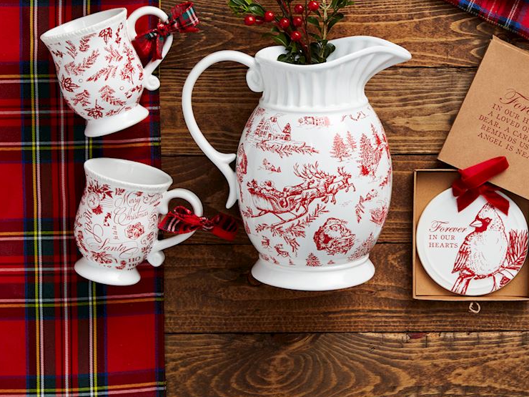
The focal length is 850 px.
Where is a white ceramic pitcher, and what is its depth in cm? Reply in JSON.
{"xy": [309, 163], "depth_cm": 74.2}
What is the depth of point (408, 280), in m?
0.87
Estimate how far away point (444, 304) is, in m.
0.87
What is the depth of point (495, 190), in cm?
85.7
